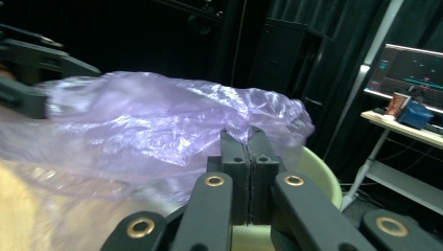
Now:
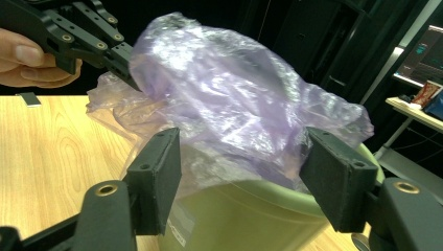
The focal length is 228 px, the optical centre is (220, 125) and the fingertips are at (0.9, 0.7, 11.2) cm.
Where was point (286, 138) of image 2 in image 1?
[206, 164]
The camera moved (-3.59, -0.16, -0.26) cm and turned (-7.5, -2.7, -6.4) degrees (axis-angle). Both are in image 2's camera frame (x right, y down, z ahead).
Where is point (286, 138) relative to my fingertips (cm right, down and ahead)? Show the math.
Same point in image 1: (206, 164)
Lens distortion: small
With the camera's turn undone = (206, 164) rotated by (7.5, 2.7, 6.4) degrees = (214, 133)
Parallax in x = 214 - 286 = -72 px
Pixels from centre = 214 - 220 = -6 px
Depth = (focal length * move right - pixels from centre * move ahead) / parallax = (228 * (-3.59) - (-6) * (-0.26)) / (-72) = (-818.52 - 1.56) / (-72) = -820.08 / (-72) = 11.4 cm
Right of the camera = (x - centre x) * depth / focal length = (286 - 220) * 11.4 / 228 = 3.3 cm
Down from the camera = (y - centre y) * depth / focal length = (138 - 125) * 11.4 / 228 = 0.7 cm
Offset = (right, down, depth) - fingertips = (3.3, 0.7, 11.4) - (0.9, 0.7, 11.2) = (2.4, 0.0, 0.2) cm
Would the fingertips close on that exact spot? maybe
